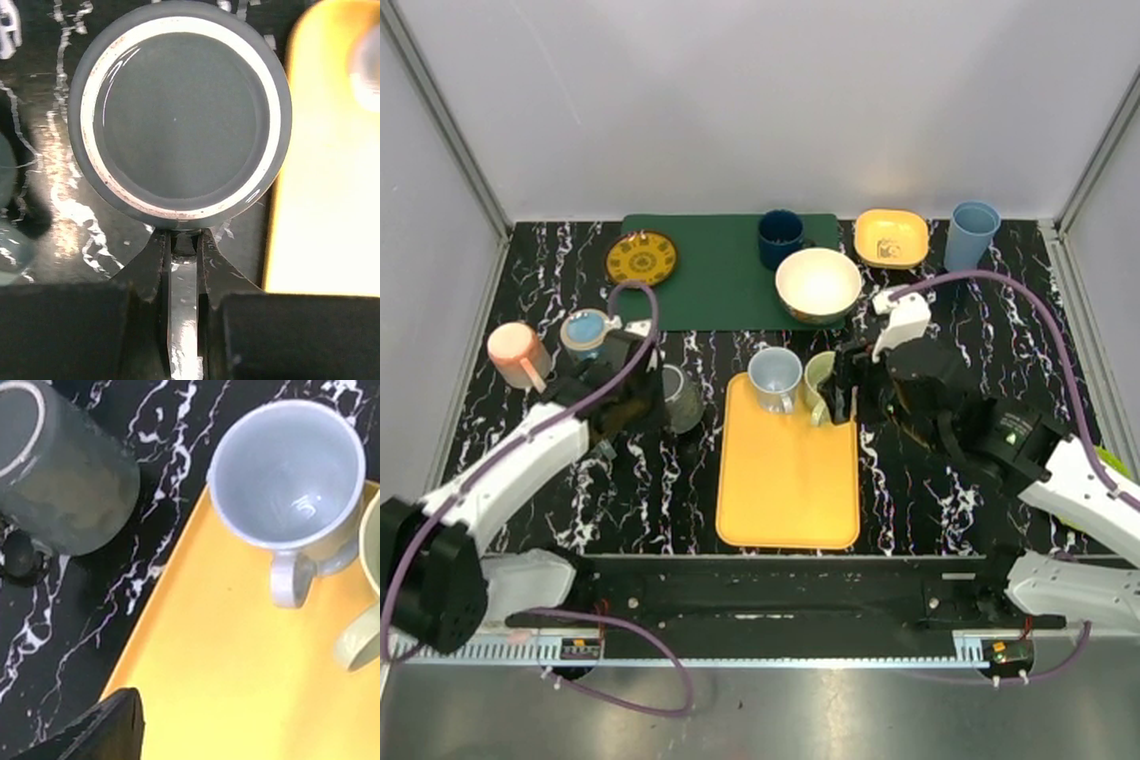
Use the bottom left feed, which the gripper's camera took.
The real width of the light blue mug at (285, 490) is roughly 8.0 cm.
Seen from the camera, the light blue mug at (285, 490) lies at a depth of 38.7 cm.
